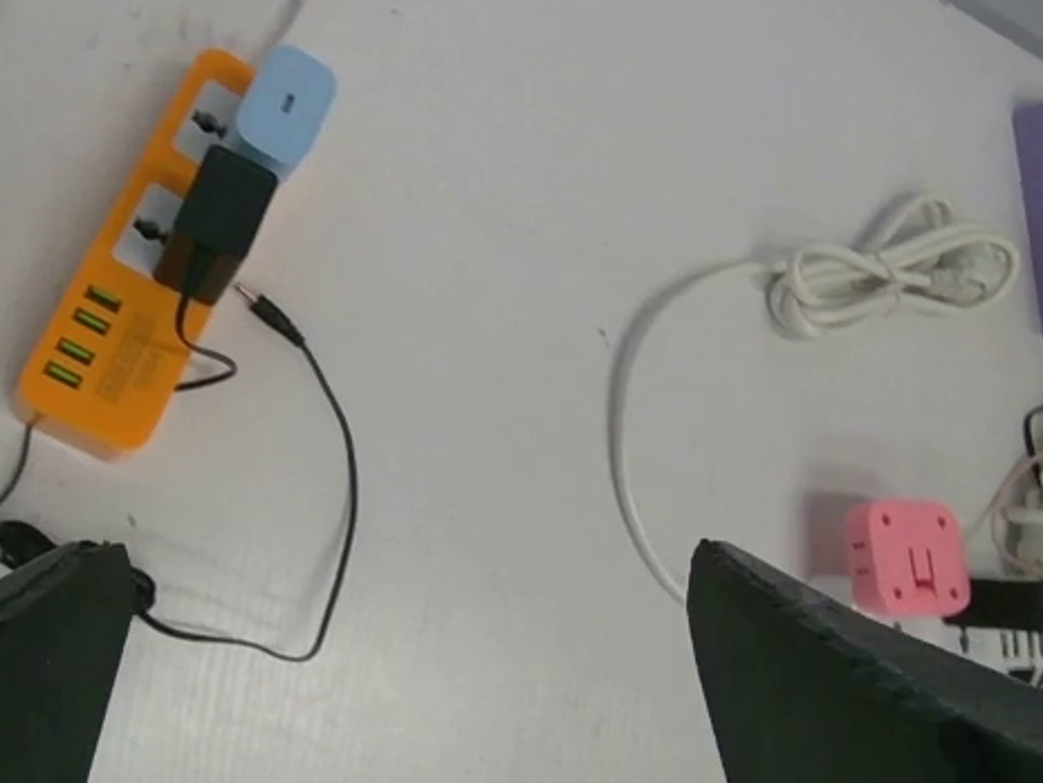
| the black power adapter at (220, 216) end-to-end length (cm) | 4.9 |
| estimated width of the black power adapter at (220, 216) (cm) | 2.5 |
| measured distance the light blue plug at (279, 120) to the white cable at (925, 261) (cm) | 39.8 |
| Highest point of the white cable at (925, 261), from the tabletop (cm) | 2.9 |
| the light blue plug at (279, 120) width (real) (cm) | 2.7 |
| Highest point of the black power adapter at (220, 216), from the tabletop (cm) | 9.0 |
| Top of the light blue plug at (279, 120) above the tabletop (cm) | 8.6 |
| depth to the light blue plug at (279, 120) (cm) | 33.1 |
